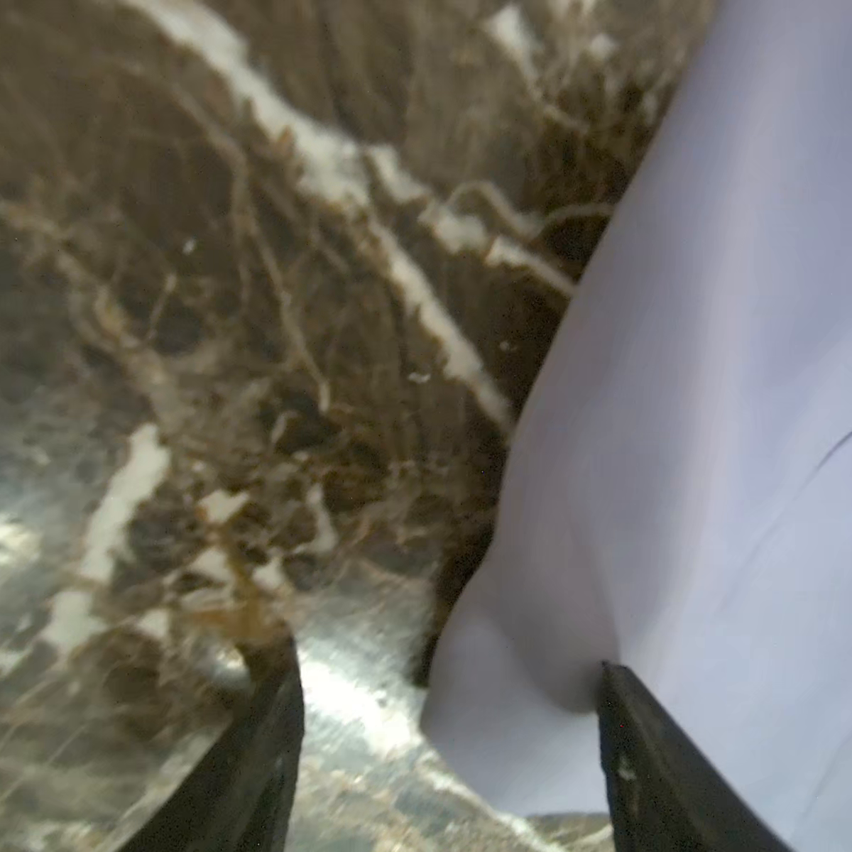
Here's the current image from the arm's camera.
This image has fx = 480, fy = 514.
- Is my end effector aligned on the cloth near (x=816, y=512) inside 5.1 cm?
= nope
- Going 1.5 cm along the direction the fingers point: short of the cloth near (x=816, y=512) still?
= yep
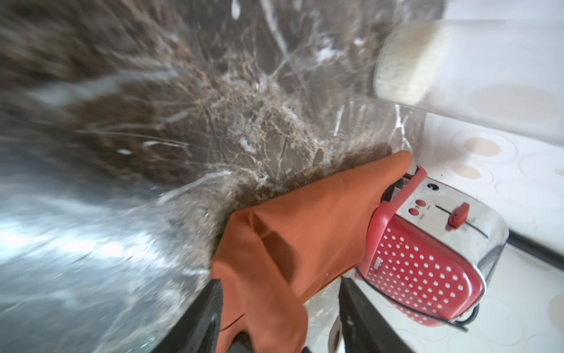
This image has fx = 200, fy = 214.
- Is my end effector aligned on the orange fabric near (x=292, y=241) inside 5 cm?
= yep
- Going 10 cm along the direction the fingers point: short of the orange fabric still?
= nope
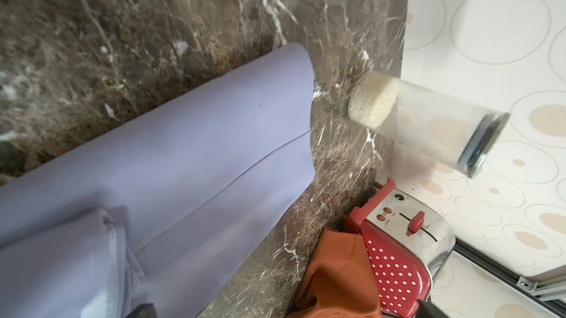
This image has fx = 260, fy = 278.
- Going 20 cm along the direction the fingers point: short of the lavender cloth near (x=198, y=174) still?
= nope
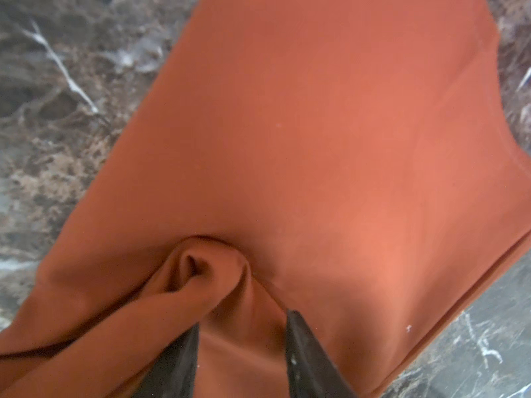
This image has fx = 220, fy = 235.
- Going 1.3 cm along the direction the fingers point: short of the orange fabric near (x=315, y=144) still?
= yep
